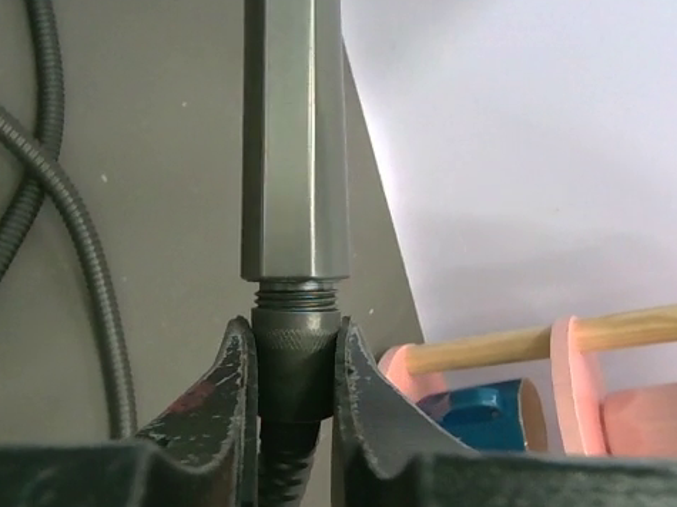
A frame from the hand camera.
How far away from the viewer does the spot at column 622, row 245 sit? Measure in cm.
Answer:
About 62.3 centimetres from the camera.
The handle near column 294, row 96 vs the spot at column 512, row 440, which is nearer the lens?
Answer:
It looks like the handle near column 294, row 96 is nearer.
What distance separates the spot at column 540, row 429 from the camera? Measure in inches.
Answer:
19.8 inches or so.
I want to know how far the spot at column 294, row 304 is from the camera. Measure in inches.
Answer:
4.8 inches from the camera.
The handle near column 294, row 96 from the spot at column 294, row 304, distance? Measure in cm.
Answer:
approx 4.7 centimetres
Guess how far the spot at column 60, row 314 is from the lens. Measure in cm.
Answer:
Its depth is about 29.0 centimetres.
